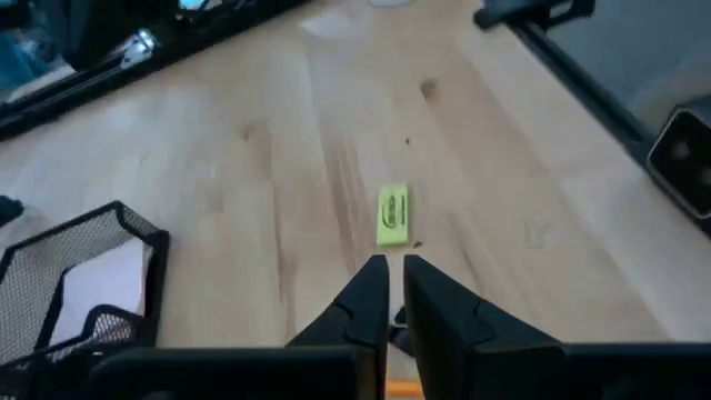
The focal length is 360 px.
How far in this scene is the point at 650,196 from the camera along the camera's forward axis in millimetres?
193

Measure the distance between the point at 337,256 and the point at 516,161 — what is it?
0.131m

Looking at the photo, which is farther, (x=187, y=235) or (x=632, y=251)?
(x=187, y=235)

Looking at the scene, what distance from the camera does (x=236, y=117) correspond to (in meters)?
0.360

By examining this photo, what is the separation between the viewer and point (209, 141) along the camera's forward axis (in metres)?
0.351

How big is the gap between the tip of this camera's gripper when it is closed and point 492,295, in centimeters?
10.6

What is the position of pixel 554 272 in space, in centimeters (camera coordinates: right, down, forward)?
(10.3, 3.6, 18.7)

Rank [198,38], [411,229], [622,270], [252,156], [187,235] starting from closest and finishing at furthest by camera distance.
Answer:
[622,270]
[411,229]
[187,235]
[252,156]
[198,38]

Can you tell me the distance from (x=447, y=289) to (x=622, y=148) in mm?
200

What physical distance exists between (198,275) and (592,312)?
0.247 m

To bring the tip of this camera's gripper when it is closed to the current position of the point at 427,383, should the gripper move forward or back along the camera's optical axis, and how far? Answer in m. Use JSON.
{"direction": "back", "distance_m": 0.027}

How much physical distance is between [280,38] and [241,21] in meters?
0.083

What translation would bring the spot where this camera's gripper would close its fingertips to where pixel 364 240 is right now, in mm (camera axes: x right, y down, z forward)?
(-6, 4, 125)

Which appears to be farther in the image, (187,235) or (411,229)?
(187,235)

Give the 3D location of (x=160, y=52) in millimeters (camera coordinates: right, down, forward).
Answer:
(-259, -199, 468)

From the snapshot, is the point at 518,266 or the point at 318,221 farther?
the point at 318,221

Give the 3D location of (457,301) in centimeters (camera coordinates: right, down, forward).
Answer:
(2.0, 2.0, 7.3)

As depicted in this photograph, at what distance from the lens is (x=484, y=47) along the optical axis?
30.3cm

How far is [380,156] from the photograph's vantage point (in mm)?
271

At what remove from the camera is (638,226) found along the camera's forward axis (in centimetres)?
18.7

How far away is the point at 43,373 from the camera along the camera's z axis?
21.5 centimetres

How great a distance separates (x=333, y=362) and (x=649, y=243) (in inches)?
8.23

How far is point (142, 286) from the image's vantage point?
0.250m

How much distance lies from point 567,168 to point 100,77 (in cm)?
56.5

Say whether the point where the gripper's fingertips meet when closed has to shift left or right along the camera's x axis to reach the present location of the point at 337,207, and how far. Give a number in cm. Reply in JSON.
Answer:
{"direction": "left", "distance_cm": 2.5}

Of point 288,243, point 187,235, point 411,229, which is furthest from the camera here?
point 187,235

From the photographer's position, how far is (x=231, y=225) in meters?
0.280
